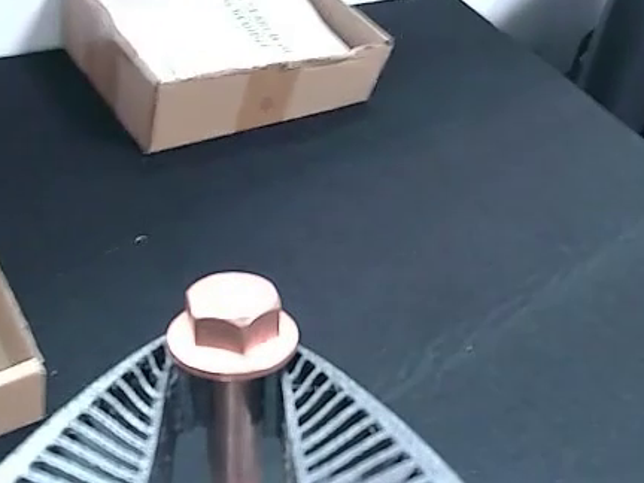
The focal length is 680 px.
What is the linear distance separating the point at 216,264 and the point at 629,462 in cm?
22.7

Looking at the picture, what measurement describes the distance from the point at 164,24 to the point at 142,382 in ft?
1.03

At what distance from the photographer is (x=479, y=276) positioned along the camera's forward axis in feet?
1.32

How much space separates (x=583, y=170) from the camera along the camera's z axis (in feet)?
1.71

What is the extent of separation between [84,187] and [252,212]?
0.09 metres

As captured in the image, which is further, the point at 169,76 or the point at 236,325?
the point at 169,76

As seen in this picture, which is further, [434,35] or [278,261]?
[434,35]

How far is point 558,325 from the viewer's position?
39.7cm

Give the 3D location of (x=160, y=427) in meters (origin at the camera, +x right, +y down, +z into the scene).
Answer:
(-0.024, 0.027, 0.100)

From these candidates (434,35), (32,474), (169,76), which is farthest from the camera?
(434,35)

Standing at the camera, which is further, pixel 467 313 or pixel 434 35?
pixel 434 35

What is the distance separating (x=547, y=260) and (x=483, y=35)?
0.870 ft

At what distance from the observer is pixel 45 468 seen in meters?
0.09

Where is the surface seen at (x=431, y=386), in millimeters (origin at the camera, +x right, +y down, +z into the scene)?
(53, 71, 334)

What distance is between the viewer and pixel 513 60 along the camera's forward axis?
0.60 metres

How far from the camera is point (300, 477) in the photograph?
91 mm

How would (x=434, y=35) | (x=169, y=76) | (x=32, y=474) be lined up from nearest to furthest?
1. (x=32, y=474)
2. (x=169, y=76)
3. (x=434, y=35)

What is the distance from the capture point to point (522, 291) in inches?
16.07

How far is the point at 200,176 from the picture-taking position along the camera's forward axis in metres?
0.38

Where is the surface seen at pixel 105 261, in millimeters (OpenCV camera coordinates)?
(-102, 9, 314)

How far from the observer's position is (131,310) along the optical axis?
302mm

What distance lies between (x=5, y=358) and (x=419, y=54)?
40.5 cm
